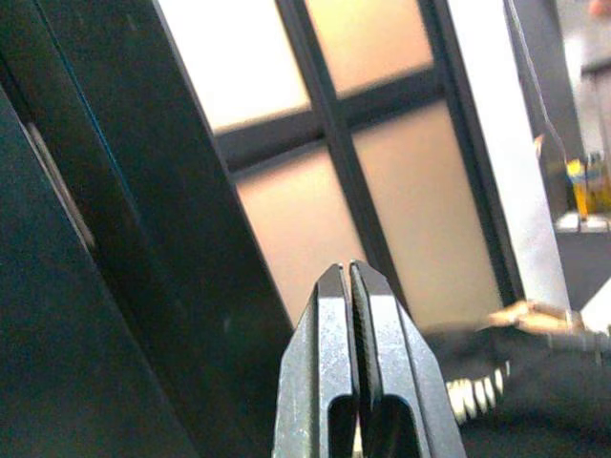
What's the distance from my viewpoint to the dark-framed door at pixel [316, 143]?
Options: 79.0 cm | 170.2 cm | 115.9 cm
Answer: 79.0 cm
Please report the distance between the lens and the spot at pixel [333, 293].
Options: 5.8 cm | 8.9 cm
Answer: 8.9 cm
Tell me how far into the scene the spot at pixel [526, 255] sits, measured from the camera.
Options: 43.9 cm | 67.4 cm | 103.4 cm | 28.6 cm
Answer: 103.4 cm
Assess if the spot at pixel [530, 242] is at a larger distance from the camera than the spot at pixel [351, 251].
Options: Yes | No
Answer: Yes
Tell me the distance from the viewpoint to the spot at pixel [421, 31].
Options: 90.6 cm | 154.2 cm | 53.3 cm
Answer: 90.6 cm
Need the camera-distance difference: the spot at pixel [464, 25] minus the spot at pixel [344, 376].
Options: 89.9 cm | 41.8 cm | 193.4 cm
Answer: 89.9 cm
